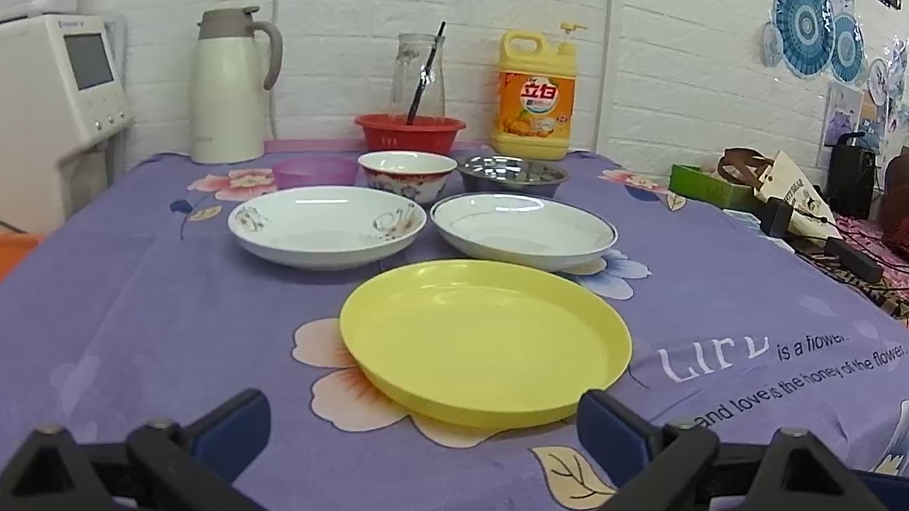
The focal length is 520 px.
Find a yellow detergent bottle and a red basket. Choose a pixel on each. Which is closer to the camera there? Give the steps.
Yellow detergent bottle: at (535, 79), depth ~ 86.6 cm
Red basket: at (386, 133), depth ~ 78.6 cm
Depths: 78.6 < 86.6
Closer: red basket
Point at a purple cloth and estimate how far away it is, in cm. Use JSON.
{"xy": [139, 314], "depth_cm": 33.1}
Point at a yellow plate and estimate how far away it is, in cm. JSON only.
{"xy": [466, 342], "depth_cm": 32.9}
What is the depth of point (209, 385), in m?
0.269
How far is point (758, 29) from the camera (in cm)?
103.1
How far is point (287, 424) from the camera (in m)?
0.248
